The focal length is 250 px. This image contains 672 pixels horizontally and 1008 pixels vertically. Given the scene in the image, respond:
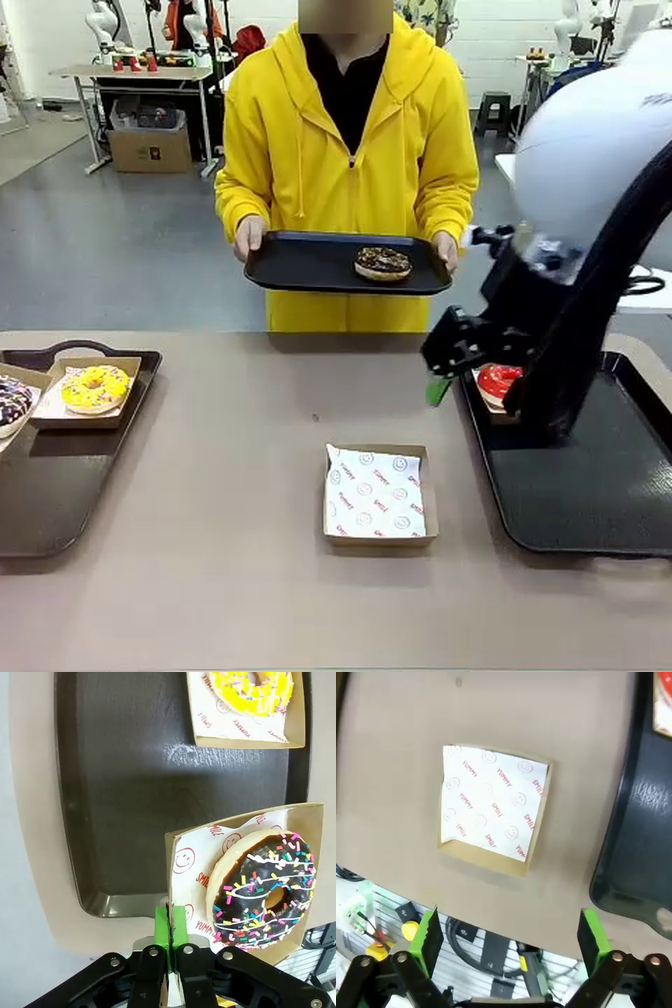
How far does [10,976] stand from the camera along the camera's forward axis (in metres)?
1.474

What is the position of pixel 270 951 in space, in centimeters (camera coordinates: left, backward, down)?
(-9.4, -20.4, 10.2)

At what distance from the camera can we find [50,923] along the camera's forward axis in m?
0.340

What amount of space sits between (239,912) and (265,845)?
4.7 cm

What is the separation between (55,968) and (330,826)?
176.8cm

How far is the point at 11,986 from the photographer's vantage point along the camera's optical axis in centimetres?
152.8

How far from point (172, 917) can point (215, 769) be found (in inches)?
7.92

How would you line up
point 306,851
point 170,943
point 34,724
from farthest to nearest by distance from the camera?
1. point 34,724
2. point 306,851
3. point 170,943

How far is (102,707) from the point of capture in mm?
241

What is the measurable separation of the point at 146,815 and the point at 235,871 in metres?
0.163

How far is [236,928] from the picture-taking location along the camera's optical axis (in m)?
0.163

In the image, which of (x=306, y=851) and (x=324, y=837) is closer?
(x=306, y=851)

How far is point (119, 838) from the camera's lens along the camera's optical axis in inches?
11.79

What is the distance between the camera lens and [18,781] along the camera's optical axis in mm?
263

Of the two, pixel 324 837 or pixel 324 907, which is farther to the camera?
pixel 324 907

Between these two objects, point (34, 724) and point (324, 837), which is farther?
point (324, 837)

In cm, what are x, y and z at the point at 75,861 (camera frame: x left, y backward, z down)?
(10.9, -28.4, 2.5)

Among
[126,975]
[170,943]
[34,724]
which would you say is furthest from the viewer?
[34,724]

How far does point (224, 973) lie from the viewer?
88mm

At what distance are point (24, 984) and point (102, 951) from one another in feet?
5.924

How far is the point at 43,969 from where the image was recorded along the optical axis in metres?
1.458

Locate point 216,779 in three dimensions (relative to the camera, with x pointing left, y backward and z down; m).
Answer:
(-0.056, -0.284, -0.070)

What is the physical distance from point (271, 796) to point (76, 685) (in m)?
0.265
